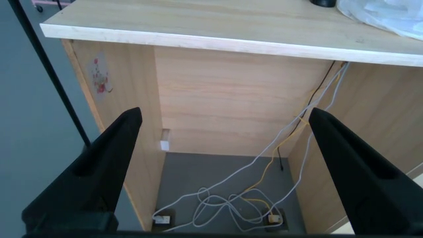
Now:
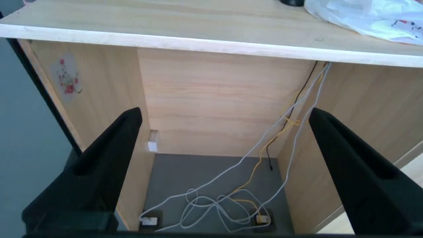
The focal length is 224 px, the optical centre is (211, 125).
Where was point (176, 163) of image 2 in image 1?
[188, 162]
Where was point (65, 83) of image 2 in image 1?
[98, 82]
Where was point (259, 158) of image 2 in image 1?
[271, 158]
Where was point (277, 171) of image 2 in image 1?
[287, 171]
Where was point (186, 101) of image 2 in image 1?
[200, 100]
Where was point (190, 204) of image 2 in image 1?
[202, 203]
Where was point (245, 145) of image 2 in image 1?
[256, 144]
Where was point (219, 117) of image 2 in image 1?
[232, 116]
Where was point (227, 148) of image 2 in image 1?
[238, 147]
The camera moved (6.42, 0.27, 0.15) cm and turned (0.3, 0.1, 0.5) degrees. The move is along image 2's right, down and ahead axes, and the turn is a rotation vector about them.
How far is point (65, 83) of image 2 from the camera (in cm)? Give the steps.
Same point in image 1: (98, 82)
Lens distortion: small
With the camera's turn undone = (98, 82) rotated by (-0.3, -0.1, -0.5) degrees = (97, 84)
Parallax in x = 97 - 65 = 32 px
Pixels from centre = 97 - 211 = -114 px
Depth = (focal length × move right - pixels from centre × move ahead) / parallax = (224 × 6.42 - (-114) × 0.15) / 32 = (1438.08 - (-17.1)) / 32 = 1455.18 / 32 = 45.5 cm
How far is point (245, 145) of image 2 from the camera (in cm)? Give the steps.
Same point in image 1: (256, 144)
Lens distortion: small
With the camera's turn undone = (256, 144) rotated by (-0.3, -0.1, -0.5) degrees = (256, 145)
Parallax in x = 256 - 245 = 11 px
Pixels from centre = 256 - 211 = 45 px
Depth = (focal length × move right - pixels from centre × move ahead) / parallax = (224 × 6.42 - 45 × 0.15) / 11 = (1438.08 - 6.75) / 11 = 1431.33 / 11 = 130.1 cm
